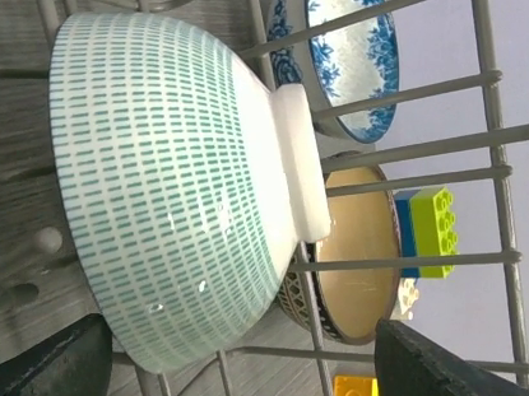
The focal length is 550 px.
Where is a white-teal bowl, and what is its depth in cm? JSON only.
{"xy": [189, 172], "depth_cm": 12.9}
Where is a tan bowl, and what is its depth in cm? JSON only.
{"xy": [353, 293], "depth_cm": 33.0}
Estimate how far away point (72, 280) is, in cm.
23.3
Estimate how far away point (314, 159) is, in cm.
15.6
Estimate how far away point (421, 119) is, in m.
0.473
